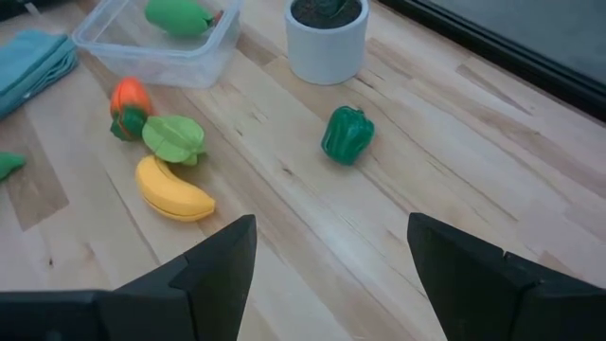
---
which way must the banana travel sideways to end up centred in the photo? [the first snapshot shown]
Right.
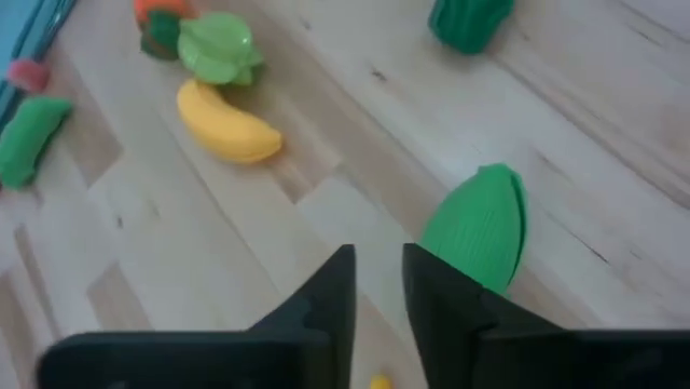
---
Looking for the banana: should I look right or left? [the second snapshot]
Left.
